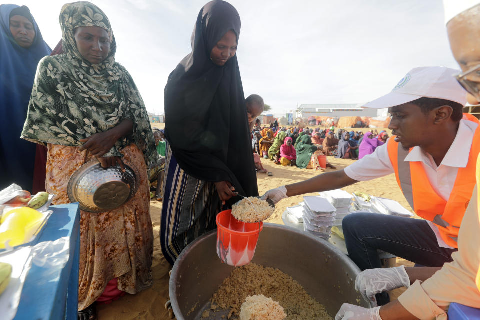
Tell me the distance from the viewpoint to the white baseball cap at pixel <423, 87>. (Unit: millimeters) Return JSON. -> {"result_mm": 721}
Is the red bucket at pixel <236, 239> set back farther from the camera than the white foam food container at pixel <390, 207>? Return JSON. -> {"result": false}
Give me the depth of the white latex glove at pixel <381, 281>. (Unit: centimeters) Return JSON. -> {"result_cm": 74.1}
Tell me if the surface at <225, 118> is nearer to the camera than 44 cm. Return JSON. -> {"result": false}
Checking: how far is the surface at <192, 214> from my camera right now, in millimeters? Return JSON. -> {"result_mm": 1023}
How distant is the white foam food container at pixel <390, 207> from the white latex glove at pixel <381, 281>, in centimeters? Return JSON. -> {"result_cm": 69.7}
